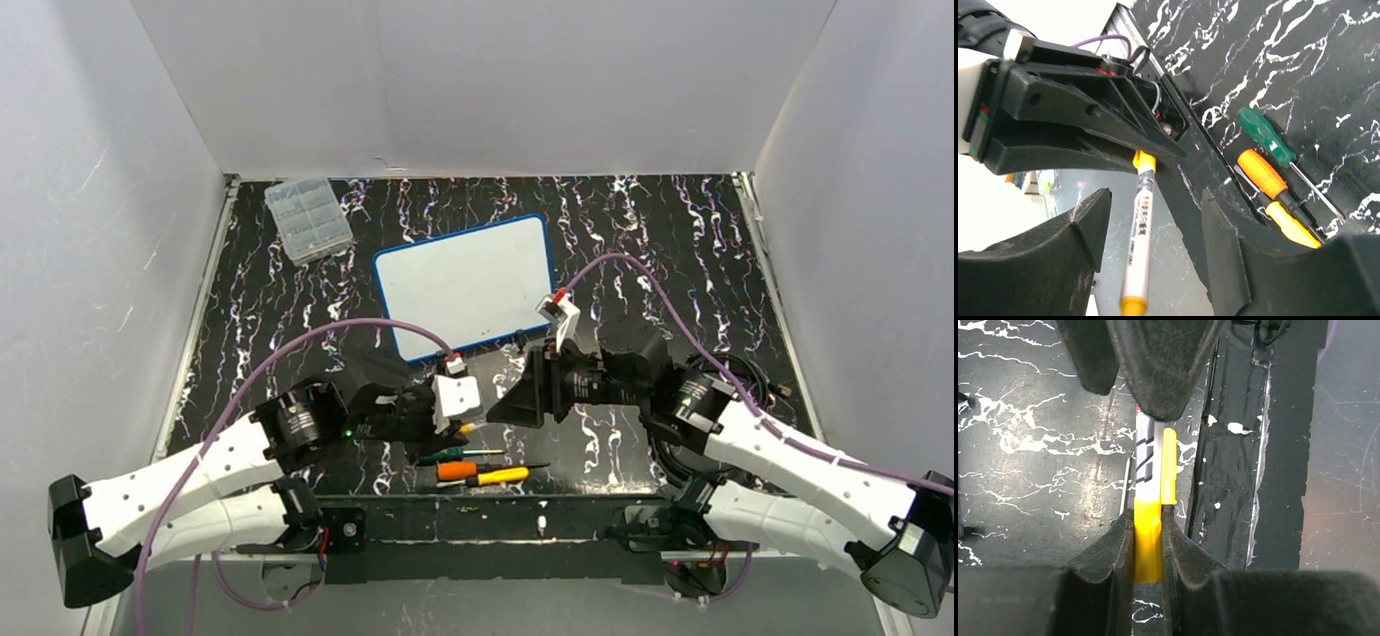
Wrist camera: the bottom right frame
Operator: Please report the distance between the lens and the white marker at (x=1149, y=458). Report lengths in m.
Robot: around 0.103 m
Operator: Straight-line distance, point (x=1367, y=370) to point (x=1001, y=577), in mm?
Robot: around 430 mm
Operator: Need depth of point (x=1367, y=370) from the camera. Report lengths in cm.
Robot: around 34.9 cm
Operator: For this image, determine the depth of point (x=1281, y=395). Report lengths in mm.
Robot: around 335 mm
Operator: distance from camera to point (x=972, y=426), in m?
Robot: around 0.301 m
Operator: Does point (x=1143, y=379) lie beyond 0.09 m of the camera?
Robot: nope
